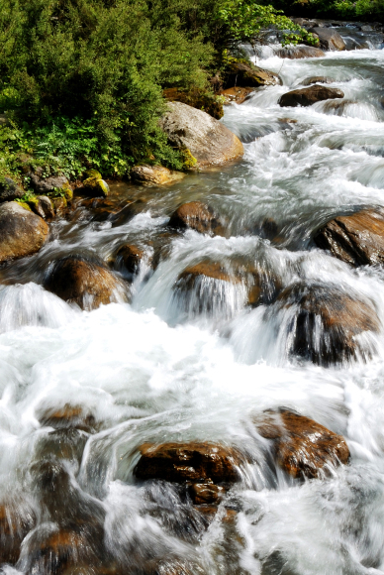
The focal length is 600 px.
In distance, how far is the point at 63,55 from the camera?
10889 millimetres

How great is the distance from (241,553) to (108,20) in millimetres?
10411

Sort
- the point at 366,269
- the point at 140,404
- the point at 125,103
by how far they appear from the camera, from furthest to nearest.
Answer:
the point at 125,103
the point at 366,269
the point at 140,404

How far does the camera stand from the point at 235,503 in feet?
17.4

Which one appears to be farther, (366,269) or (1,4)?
(1,4)

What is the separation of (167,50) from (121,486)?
9.55 m

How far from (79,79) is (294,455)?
8.09m

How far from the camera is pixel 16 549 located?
197 inches

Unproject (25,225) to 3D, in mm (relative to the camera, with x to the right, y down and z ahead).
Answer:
(-2507, -941, 8960)

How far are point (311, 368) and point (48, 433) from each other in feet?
9.43

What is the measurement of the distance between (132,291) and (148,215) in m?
1.90

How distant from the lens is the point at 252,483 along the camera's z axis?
17.8 feet

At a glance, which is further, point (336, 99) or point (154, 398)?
point (336, 99)

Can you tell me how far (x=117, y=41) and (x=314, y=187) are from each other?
4.92m

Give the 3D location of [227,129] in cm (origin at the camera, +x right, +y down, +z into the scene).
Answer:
(72, -326, 1208)

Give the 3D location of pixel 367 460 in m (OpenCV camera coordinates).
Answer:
(1.64, 1.60, 5.74)

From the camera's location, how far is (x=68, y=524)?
5210mm

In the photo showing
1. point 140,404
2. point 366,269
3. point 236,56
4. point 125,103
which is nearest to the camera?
point 140,404

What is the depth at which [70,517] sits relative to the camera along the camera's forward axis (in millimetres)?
5278

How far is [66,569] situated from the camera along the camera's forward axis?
15.9 ft

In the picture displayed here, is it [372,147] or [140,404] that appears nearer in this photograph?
[140,404]

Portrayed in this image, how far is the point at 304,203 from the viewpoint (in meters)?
9.64

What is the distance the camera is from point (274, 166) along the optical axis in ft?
37.2
